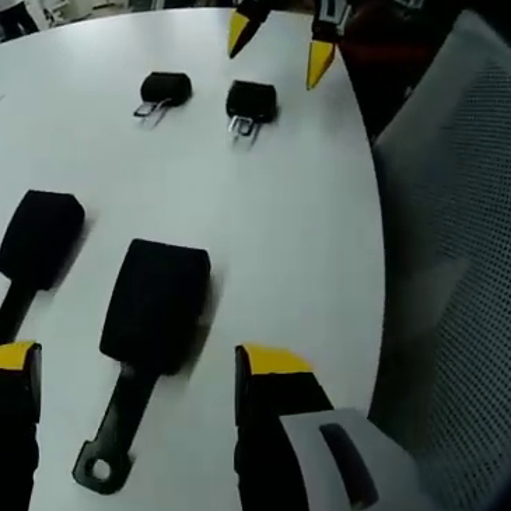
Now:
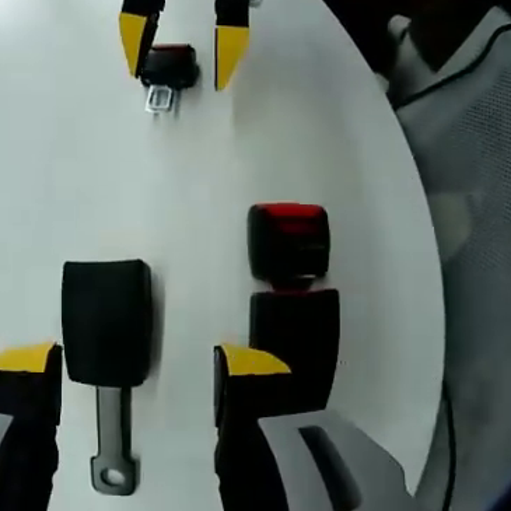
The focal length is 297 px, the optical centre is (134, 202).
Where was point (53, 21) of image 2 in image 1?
[107, 50]
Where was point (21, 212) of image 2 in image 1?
[26, 171]
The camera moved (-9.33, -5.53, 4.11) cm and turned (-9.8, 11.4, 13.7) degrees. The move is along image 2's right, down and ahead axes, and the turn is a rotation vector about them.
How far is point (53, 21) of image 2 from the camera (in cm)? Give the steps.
Match in image 1: (107, 50)
Lens distortion: too large to triangulate
Depth ≈ 37.5 cm
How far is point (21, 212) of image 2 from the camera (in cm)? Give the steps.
Match in image 1: (26, 171)
Lens distortion: too large to triangulate
Depth ≈ 22.9 cm
